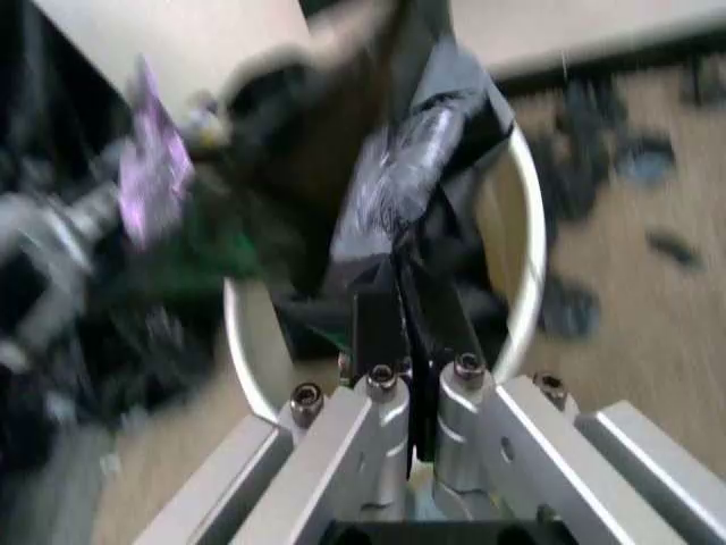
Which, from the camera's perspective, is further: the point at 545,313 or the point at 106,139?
the point at 106,139

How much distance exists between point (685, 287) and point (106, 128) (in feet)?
3.12

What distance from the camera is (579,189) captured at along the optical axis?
0.51 meters

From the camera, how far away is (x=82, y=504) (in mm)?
644

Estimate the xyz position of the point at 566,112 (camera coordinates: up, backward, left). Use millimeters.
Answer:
(181, -547, -314)

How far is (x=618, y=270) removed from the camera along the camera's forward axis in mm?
458

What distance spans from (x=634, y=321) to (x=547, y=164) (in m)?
0.20

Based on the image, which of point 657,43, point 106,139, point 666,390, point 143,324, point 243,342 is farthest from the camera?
point 106,139

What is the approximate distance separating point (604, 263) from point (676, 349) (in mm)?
103

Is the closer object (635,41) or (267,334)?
(267,334)

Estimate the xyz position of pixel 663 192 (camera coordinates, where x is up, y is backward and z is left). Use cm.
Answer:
(7.9, -46.7, -39.4)

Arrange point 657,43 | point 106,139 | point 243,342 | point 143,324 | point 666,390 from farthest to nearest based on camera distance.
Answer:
point 106,139 > point 143,324 > point 657,43 > point 666,390 > point 243,342

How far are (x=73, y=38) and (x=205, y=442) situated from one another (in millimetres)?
574

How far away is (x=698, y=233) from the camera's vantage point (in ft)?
1.44

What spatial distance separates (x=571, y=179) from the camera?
51.4 cm

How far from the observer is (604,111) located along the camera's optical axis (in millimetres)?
525

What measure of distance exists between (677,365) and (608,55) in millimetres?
322

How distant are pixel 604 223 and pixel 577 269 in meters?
0.06

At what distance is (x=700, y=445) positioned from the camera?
1.235 ft

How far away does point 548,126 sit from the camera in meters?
0.56

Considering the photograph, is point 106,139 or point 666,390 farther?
point 106,139

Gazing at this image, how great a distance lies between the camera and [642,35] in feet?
1.58

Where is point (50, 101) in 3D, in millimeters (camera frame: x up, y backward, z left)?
(227, -640, 540)
